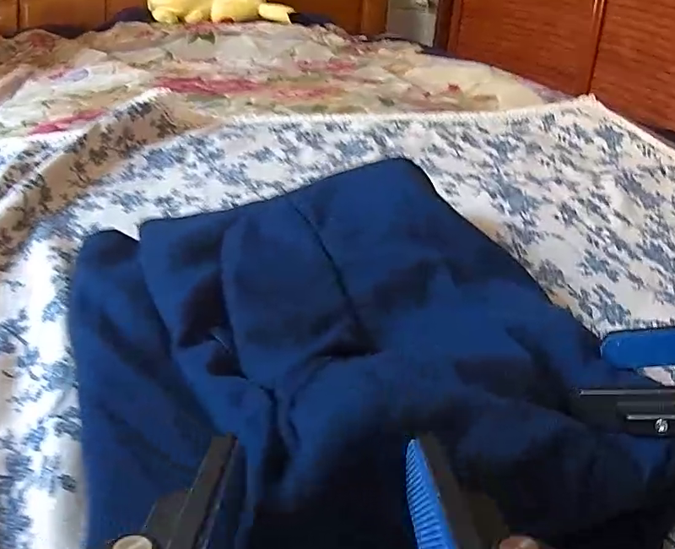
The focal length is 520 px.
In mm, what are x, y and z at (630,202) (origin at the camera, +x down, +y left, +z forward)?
(-96, -365, 572)

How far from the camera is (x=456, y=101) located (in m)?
0.95

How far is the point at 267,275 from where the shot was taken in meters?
0.26

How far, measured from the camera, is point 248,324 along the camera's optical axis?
22.5 cm

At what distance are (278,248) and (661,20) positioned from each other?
1.10 m

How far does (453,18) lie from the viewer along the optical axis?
1640 millimetres

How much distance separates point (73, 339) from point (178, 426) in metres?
0.09

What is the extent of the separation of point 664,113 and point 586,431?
108.2 cm

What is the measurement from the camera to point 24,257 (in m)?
0.34

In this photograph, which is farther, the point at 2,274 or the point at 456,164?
the point at 456,164

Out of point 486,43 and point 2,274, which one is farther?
point 486,43

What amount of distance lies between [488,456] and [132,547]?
10.0 cm

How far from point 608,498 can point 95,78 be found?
3.833 ft

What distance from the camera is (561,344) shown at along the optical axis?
8.50 inches

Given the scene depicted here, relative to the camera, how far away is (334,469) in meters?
0.13

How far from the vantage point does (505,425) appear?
0.14m

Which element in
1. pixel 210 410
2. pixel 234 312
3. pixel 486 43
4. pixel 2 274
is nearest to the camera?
pixel 210 410

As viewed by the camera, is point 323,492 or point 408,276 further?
point 408,276

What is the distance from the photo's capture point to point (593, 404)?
173 mm

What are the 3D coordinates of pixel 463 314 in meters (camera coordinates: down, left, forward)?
(0.019, -0.060, 0.243)

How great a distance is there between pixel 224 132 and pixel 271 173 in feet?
0.50

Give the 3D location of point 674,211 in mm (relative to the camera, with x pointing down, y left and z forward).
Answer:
(-90, -435, 566)

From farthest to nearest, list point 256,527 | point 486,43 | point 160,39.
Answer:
point 486,43 > point 160,39 > point 256,527
